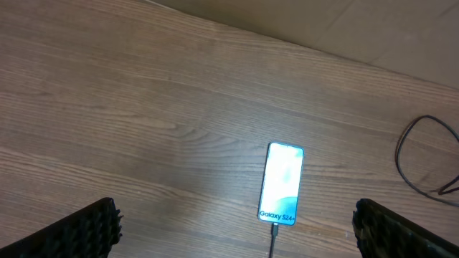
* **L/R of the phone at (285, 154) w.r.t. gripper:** Right
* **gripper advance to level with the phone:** 0.34 m
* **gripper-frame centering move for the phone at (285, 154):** 0.12 m right, 0.19 m down
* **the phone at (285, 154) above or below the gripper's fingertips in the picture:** Above
